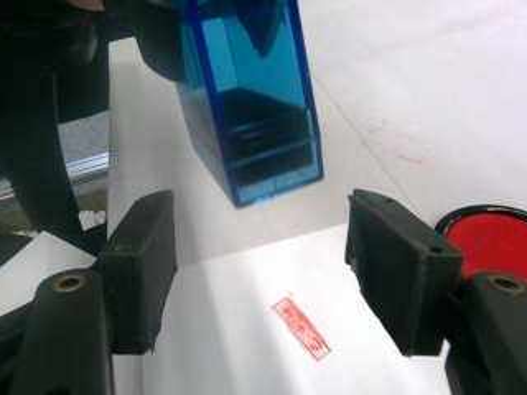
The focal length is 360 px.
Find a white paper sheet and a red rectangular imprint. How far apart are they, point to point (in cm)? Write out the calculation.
White paper sheet: at (228, 329), depth ~ 19.2 cm
Red rectangular imprint: at (302, 326), depth ~ 18.7 cm
Difference in the image plane ~ 3.9 cm
Depth difference = 19.2 - 18.7 = 0.5 cm
Total distance = sqrt(difference in the image plane**2 + depth difference**2) = sqrt(3.9**2 + 0.5**2) = 3.9 cm
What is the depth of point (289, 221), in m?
0.232
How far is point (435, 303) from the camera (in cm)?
7.2
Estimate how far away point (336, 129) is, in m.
0.284
